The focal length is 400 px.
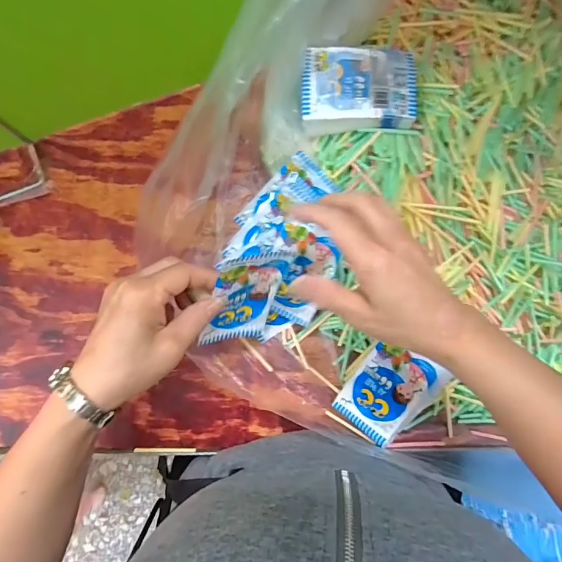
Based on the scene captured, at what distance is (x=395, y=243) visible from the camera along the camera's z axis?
27.7 centimetres

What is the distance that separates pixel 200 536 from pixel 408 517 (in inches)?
4.46

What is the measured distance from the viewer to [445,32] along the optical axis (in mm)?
407

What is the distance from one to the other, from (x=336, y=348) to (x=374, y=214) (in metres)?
0.18

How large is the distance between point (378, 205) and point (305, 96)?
150 mm

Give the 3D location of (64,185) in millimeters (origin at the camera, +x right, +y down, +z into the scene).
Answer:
(-234, -103, 433)

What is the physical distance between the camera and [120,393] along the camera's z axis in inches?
10.60

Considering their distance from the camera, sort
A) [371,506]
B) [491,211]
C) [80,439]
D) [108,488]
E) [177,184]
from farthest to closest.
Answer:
[108,488] → [491,211] → [177,184] → [80,439] → [371,506]

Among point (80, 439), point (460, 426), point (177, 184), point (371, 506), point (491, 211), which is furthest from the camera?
point (460, 426)

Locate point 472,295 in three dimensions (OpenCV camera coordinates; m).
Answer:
(0.195, 0.015, 0.408)

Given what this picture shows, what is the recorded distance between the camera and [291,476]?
0.849 ft

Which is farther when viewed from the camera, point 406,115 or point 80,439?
point 406,115

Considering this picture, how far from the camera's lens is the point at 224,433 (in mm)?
416

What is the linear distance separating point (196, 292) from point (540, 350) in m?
0.35

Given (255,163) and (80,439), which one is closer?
(80,439)

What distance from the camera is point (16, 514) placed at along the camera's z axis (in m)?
0.26

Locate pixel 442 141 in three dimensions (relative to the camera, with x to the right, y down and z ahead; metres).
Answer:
(0.159, -0.138, 0.395)

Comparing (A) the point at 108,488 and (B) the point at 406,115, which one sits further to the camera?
(A) the point at 108,488

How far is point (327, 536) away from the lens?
207mm

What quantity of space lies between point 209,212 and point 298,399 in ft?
0.73

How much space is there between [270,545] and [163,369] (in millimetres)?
131

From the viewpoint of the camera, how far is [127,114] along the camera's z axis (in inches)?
17.31

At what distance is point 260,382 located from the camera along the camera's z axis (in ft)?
1.38
